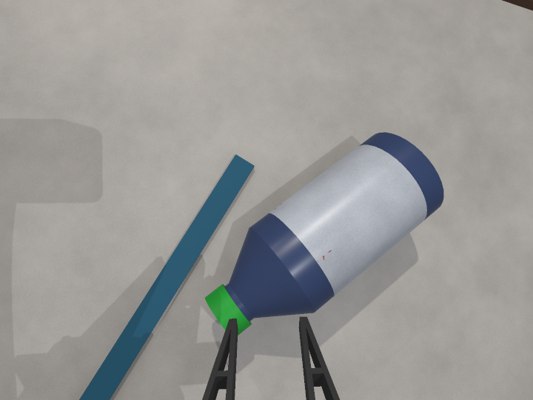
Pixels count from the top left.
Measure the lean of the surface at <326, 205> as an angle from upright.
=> 60°
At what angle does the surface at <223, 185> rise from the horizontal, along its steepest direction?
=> 0°
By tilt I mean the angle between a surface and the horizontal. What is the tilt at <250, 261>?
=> 53°
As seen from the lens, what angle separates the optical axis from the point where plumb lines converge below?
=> 11°
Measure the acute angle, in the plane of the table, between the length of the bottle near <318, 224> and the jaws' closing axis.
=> 35°
